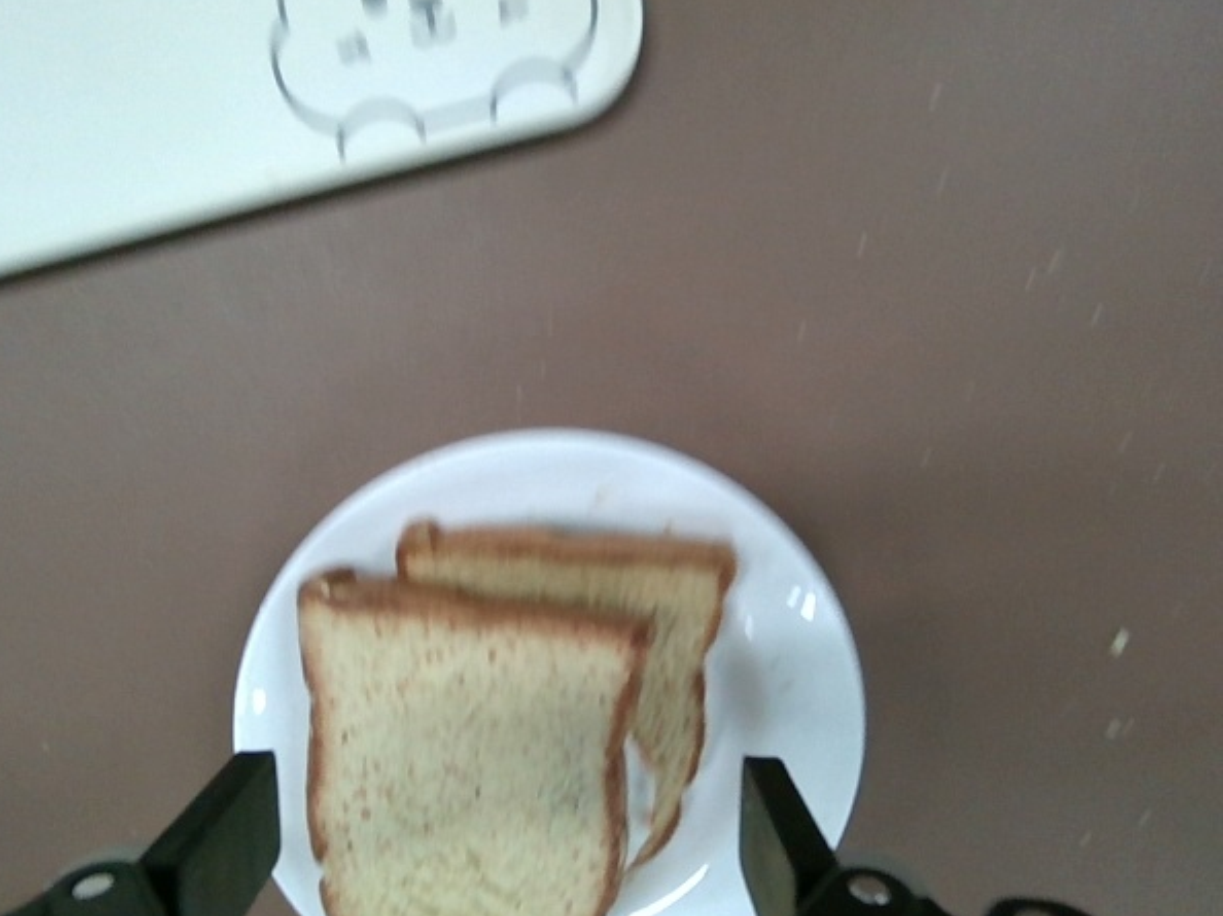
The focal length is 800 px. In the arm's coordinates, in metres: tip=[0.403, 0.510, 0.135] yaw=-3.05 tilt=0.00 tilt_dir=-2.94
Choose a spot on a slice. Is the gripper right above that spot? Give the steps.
Slice: at (470, 715)
Where the gripper would land: (529, 654)
Gap right in the picture ≈ -0.018 m
Gap up in the picture ≈ -0.019 m
Picture right, in the arm's axes = (cos(yaw), sin(yaw)) = (cos(-3.05), sin(-3.05)) = (-0.996, -0.091)
Picture up, in the arm's axes = (-sin(yaw), cos(yaw)) = (0.091, -0.996)
Move = gap right · picture right + gap up · picture up = -0.018 · (-0.996, -0.091) + (-0.019) · (0.091, -0.996) = (0.016, 0.021) m
New position = tip + move = (0.403, 0.510) + (0.016, 0.021) = (0.419, 0.531) m
Distance to move = √(0.016² + 0.021²) = 0.026 m
Lined up (within 0.02 m)? 0.026 ≥ 0.02, so no
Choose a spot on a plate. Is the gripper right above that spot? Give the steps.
Plate: at (781, 663)
Where the gripper would land: (529, 654)
Gap right in the picture ≈ 0.091 m
Gap up in the picture ≈ -0.020 m
Picture right, in the arm's axes = (cos(yaw), sin(yaw)) = (cos(-3.05), sin(-3.05)) = (-0.996, -0.091)
Picture up, in the arm's axes = (-sin(yaw), cos(yaw)) = (0.091, -0.996)
Move = gap right · picture right + gap up · picture up = 0.091 · (-0.996, -0.091) + (-0.020) · (0.091, -0.996) = (-0.092, 0.012) m
New position = tip + move = (0.403, 0.510) + (-0.092, 0.012) = (0.311, 0.522) m
Distance to move = √((-0.092)² + 0.012²) = 0.093 m
Lined up (within 0.02 m)? 0.093 ≥ 0.02, so no
